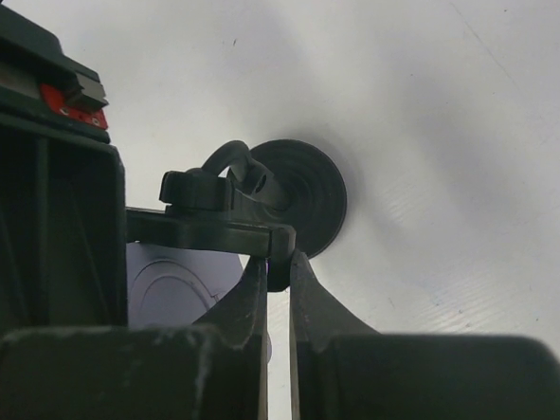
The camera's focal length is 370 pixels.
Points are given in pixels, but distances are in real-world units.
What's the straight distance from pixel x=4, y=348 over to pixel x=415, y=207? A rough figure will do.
32 cm
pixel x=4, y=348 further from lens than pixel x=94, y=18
No
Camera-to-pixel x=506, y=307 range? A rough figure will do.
29 cm
